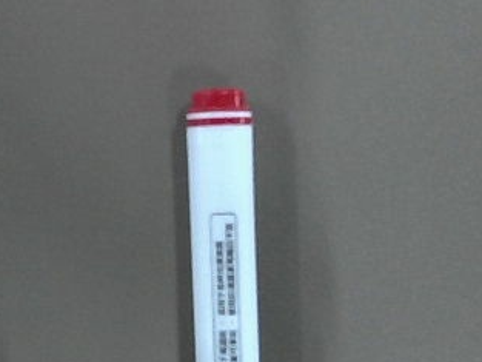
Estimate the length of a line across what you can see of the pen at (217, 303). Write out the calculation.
Real size ≈ 1.5 cm
Edge pixels: (195, 304), (256, 302)
Apparent size = √((256 − 195)² + (304 − 302)²) = 61 px
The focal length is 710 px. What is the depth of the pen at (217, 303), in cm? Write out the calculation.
Distance from the camera = focal length × real size ÷ apparent size = 710 × 1.5 ÷ 61 = 17.5 cm
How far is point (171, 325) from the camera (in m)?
0.18
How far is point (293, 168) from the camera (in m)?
0.18
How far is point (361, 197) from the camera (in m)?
0.18
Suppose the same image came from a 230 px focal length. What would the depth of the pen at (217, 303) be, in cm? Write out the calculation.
Distance from the camera = focal length × real size ÷ apparent size = 230 × 1.5 ÷ 61 = 5.7 cm
